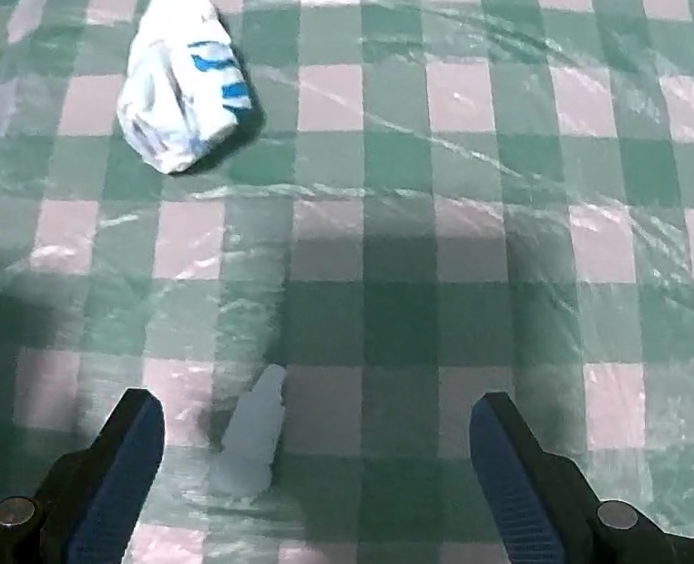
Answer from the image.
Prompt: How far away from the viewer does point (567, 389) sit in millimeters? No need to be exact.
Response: 211 mm

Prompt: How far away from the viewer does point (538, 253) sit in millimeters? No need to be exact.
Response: 227 mm

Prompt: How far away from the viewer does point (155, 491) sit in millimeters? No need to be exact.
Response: 206 mm

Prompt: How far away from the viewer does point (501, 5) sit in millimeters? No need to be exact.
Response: 245 mm

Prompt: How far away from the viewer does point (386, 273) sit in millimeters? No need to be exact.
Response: 229 mm

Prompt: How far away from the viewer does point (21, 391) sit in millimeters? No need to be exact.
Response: 213 mm

